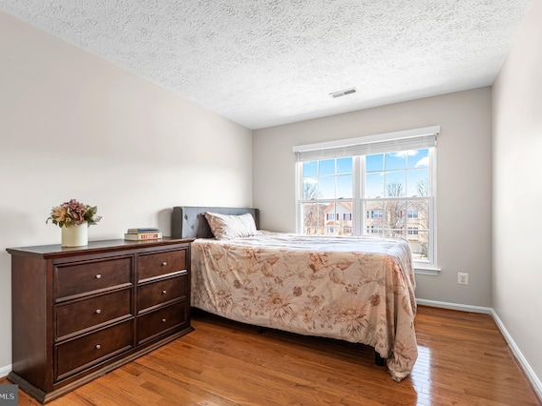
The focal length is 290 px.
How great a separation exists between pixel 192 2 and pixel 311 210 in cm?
298

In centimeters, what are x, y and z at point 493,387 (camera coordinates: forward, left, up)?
(182, -133, -111)

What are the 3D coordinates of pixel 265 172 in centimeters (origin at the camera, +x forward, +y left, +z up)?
(455, 9, 47)

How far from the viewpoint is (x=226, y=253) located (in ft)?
8.93

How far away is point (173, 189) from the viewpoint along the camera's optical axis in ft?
10.4

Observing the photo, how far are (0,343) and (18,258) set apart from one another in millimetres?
569

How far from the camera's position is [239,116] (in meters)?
4.04

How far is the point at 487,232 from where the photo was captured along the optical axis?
10.5 ft

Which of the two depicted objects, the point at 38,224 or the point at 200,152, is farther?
the point at 200,152

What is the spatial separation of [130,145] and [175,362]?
191cm

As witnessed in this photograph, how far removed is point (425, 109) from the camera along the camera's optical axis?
3473mm

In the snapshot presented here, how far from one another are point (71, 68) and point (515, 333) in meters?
3.96

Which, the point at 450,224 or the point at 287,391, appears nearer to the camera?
the point at 287,391

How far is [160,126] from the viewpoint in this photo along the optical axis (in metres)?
3.02

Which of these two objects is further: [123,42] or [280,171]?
[280,171]

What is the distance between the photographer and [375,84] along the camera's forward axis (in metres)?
3.07

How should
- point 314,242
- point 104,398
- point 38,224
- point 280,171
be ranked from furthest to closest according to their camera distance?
1. point 280,171
2. point 314,242
3. point 38,224
4. point 104,398

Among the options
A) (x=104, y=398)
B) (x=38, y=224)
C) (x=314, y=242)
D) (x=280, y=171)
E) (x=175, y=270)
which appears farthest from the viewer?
(x=280, y=171)

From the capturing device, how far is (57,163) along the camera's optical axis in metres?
2.15

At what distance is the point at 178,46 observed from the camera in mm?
2306

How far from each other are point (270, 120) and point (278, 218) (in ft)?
4.73

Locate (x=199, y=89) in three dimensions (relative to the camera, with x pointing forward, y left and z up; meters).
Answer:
(3.12, 0.77, 1.22)

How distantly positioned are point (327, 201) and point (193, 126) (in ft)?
6.70
